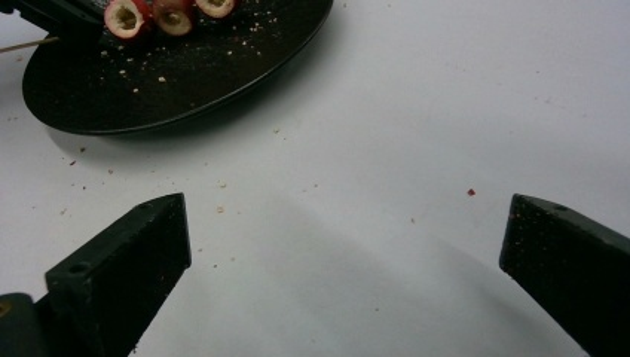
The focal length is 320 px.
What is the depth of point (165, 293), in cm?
7.3
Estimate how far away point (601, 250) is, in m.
0.062
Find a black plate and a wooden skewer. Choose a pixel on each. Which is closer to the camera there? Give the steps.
Black plate: at (97, 92), depth ≈ 19.7 cm
Wooden skewer: at (51, 40), depth ≈ 22.6 cm
Compare the depths: 19.7 < 22.6
Closer: black plate
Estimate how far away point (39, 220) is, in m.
0.162
